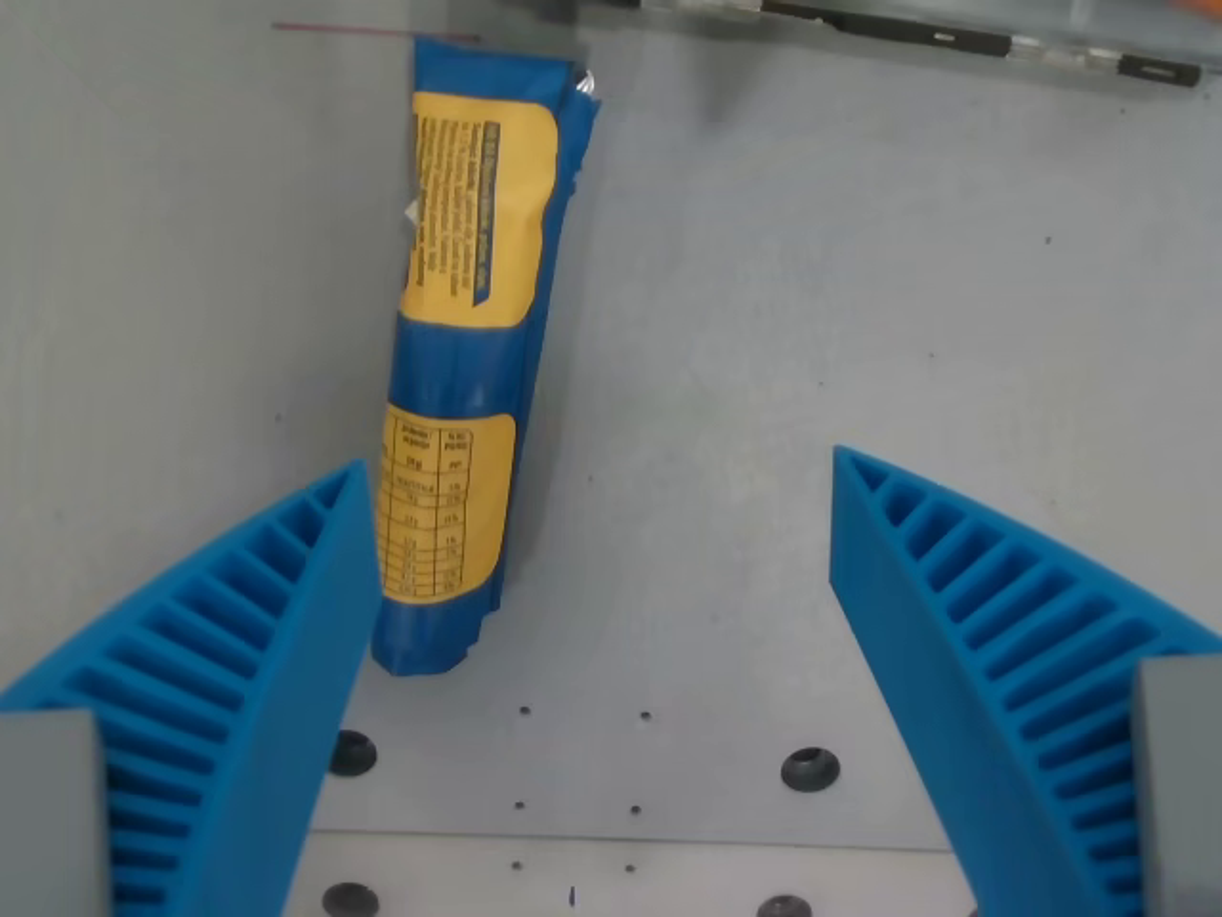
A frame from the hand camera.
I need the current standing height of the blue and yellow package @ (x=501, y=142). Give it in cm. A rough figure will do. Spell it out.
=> Four centimetres
